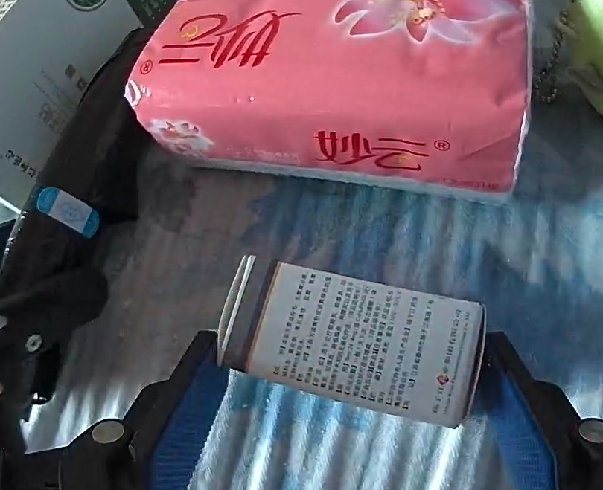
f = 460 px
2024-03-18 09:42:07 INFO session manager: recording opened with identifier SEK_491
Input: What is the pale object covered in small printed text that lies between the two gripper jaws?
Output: It is a small box with printed text on its side.
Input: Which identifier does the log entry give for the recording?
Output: SEK_491
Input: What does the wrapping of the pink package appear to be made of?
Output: The wrapping appears to be made of thin, flexible plastic.
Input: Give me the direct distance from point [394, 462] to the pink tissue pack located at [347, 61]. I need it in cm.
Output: 11 cm
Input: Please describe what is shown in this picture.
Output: The picture shows a gripper with blue-padded jaws around a small printed box on a shiny blue and grey patterned surface, with a pink package decorated with flowers behind it.
